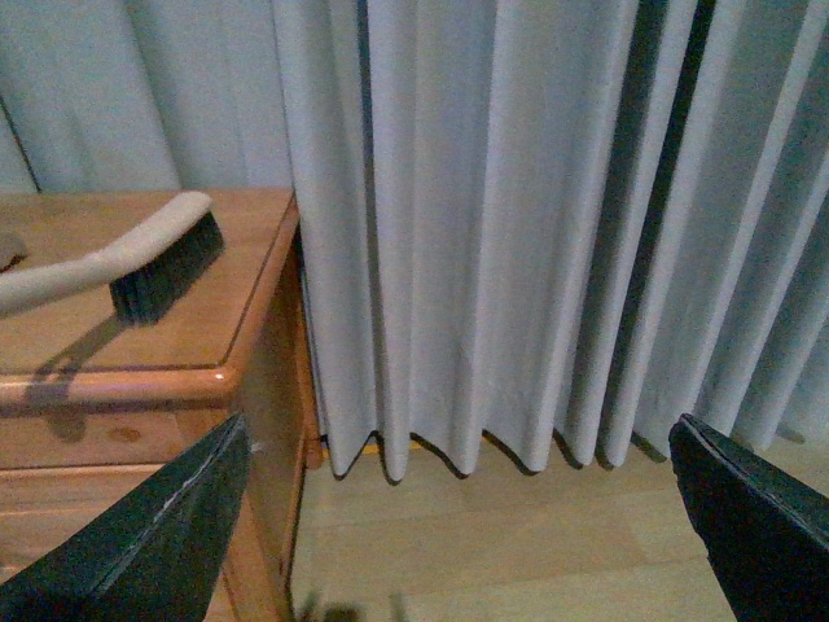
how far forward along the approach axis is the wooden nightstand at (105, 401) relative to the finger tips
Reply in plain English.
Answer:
Along where the gripper points, the separation between its tips and the wooden nightstand at (105, 401) is 21.4 cm.
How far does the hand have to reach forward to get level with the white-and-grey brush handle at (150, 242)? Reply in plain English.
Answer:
Projected onto the approach axis, the distance from the fingertips to the white-and-grey brush handle at (150, 242) comes to 31.5 cm.
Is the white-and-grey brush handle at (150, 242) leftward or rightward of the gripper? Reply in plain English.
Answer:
The side of the gripper that the white-and-grey brush handle at (150, 242) is on is the left.
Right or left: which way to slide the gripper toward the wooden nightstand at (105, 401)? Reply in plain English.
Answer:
The wooden nightstand at (105, 401) is positioned to the gripper's left.
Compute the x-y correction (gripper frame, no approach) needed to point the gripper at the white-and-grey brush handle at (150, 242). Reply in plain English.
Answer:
In the gripper's frame, pointing the fingers straight at the white-and-grey brush handle at (150, 242) calls for a shift of 22.4 cm left and 8.7 cm down.
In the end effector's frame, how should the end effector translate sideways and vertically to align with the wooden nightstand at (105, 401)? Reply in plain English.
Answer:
Aligning the claw with the wooden nightstand at (105, 401) in gripper coordinates takes 23.3 cm left and 16.9 cm down.
